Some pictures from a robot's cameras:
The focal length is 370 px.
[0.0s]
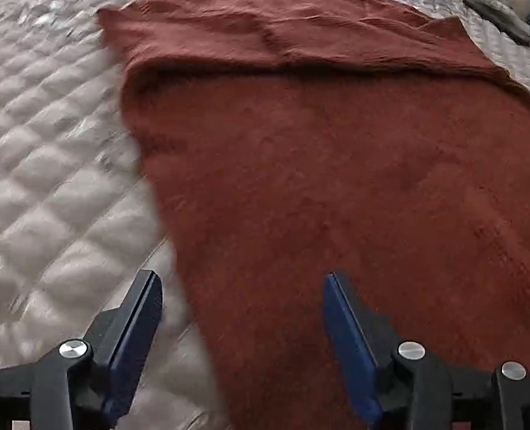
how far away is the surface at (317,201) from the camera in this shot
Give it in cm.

15.5

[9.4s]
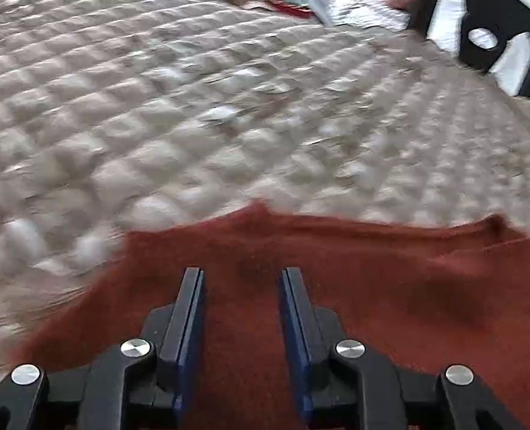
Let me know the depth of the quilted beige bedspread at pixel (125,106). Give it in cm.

21.0

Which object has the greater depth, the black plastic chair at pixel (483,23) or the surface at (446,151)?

black plastic chair at pixel (483,23)

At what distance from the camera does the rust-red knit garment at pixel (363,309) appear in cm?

16.2

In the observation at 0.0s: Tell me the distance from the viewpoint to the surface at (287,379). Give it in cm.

10.8

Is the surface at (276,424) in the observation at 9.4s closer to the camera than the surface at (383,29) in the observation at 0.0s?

yep

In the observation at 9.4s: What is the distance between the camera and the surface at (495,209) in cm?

27.3

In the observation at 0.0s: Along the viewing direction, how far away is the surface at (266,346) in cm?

11.4

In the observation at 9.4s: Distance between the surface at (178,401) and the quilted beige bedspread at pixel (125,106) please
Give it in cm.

19.0

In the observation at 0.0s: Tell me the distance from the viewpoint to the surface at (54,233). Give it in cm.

13.6

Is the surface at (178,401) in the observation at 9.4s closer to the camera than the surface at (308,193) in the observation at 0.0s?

yep

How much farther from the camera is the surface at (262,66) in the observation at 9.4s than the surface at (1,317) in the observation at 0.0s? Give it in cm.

18.5

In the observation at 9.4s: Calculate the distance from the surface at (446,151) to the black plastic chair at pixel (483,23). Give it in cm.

43.1

